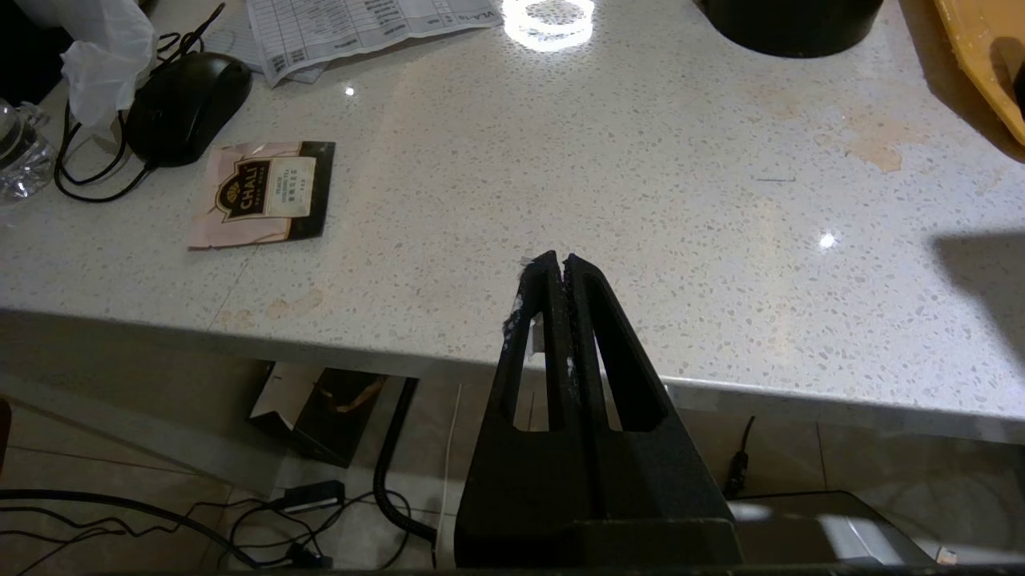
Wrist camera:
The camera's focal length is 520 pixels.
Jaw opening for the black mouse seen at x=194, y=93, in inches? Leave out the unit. 3
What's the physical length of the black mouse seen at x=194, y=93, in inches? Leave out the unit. 4
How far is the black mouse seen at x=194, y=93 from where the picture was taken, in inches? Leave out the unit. 16
